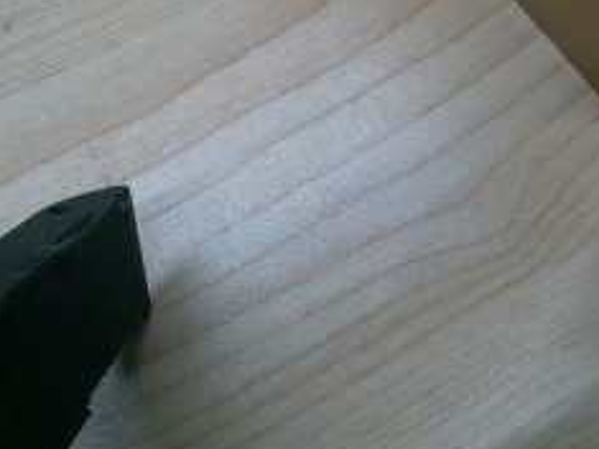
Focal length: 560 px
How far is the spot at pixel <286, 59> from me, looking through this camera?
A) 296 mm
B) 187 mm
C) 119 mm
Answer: C
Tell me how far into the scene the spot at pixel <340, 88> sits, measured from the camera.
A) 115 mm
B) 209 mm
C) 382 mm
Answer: A
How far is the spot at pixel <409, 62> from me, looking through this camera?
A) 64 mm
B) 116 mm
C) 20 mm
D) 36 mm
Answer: B
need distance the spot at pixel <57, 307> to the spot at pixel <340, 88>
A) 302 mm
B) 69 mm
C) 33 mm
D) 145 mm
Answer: B
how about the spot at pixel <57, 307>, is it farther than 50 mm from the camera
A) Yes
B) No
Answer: A
